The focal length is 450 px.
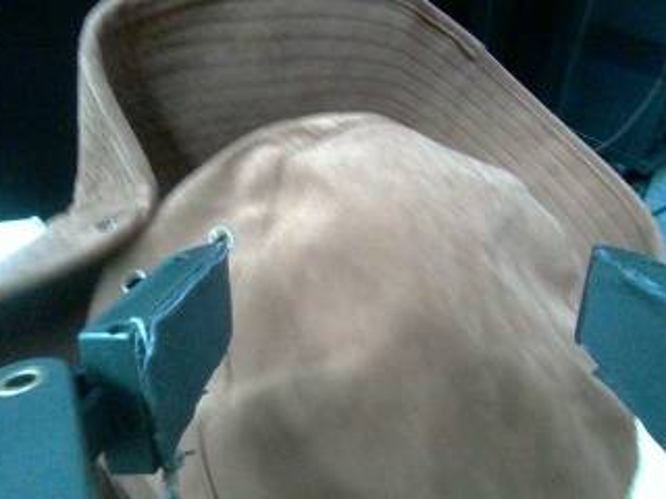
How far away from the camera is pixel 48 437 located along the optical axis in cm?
5.3

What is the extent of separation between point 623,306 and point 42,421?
91mm

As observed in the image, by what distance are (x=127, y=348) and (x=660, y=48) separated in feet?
4.958

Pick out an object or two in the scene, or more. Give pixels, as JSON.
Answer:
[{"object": "brown hat", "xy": [388, 344]}]

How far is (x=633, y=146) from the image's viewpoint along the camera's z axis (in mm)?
1354

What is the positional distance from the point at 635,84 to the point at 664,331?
1510mm

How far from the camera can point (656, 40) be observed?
113.7cm

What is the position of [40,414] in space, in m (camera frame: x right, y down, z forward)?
(-0.035, 0.020, 0.057)

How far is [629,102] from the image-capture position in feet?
4.209

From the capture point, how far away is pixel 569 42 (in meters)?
1.307

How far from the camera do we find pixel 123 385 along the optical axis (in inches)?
2.65

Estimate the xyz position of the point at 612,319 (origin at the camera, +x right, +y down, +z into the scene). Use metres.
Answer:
(0.053, 0.013, 0.083)

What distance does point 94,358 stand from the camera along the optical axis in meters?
0.066

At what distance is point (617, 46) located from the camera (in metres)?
1.216
